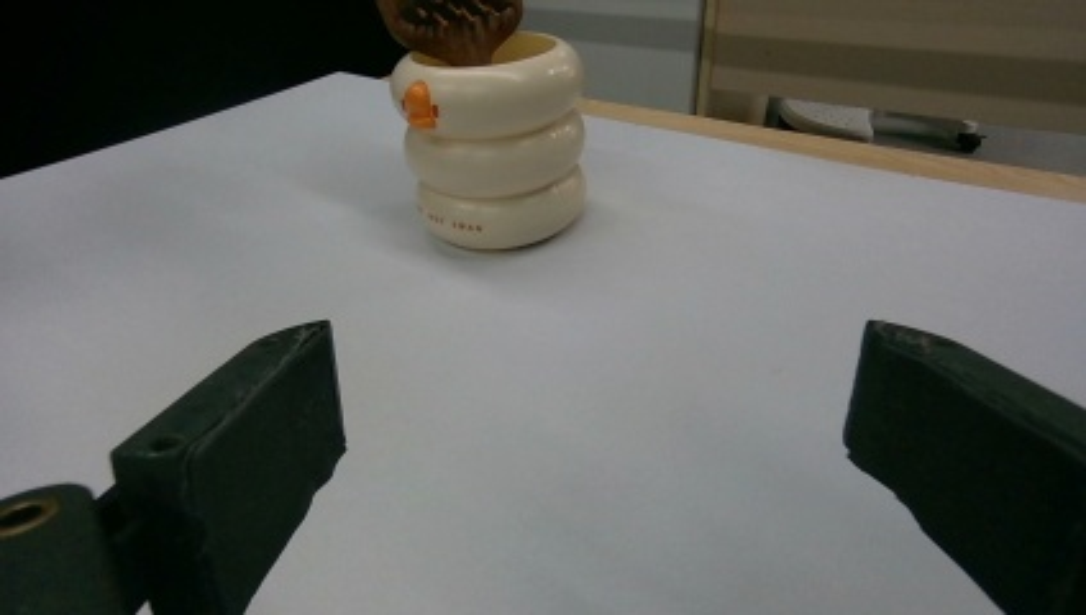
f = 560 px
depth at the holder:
0.28 meters
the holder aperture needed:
0.10 meters
